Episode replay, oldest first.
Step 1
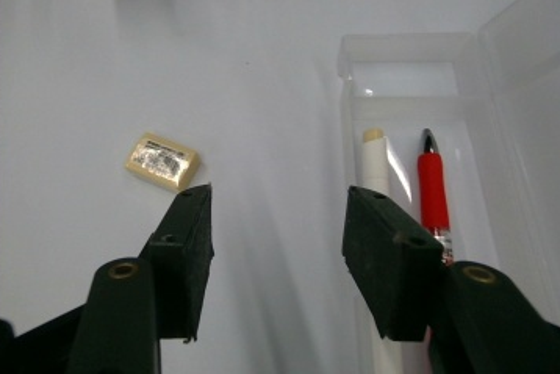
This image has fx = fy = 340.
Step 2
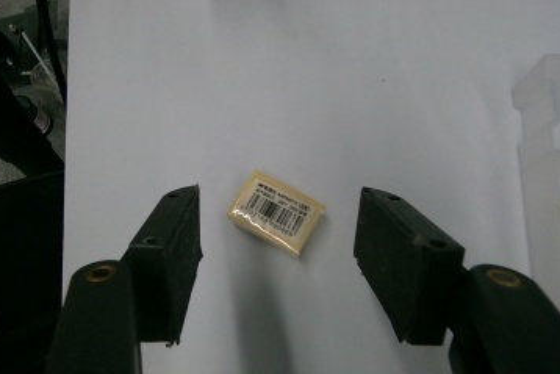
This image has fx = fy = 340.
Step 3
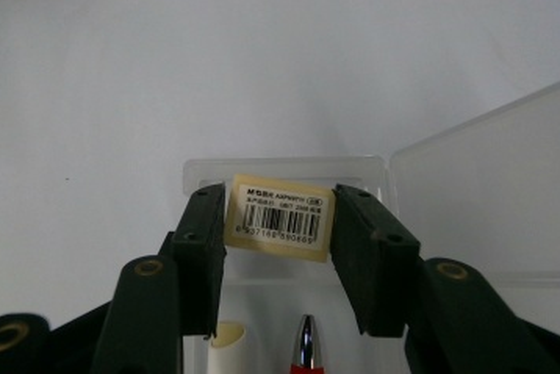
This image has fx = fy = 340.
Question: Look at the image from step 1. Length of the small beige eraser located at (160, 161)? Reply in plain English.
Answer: The estimate for the length of the small beige eraser located at (160, 161) is 3.5cm.

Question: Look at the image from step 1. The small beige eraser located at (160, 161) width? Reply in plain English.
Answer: A grasp on the small beige eraser located at (160, 161) requires a jaw opening of about 2.3cm.

